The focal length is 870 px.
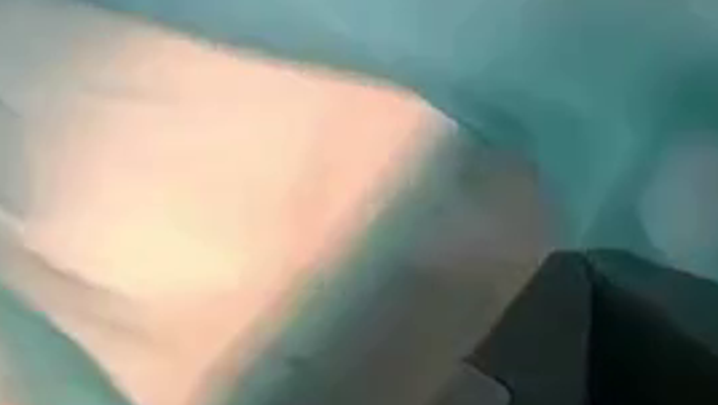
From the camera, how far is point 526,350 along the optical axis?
0.077 m

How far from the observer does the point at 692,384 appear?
2.65 inches

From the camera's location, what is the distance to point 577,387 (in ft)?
0.230

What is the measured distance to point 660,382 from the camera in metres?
0.068
